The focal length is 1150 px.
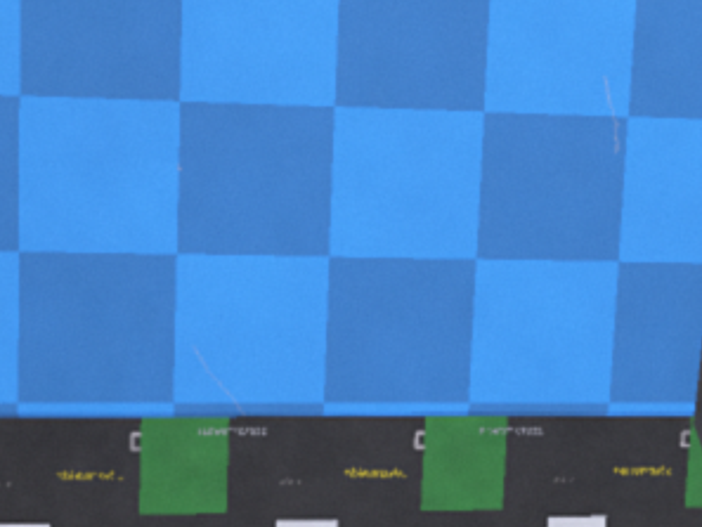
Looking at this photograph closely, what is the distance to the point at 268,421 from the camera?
1041 mm

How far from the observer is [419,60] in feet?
1.024

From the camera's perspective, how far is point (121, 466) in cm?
103.6

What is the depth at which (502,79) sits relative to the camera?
315 millimetres

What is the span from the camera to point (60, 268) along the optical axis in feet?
1.028

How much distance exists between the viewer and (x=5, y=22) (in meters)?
0.299

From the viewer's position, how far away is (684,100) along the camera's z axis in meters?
0.322

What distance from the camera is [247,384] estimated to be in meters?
0.325

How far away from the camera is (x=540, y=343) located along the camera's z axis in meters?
0.332
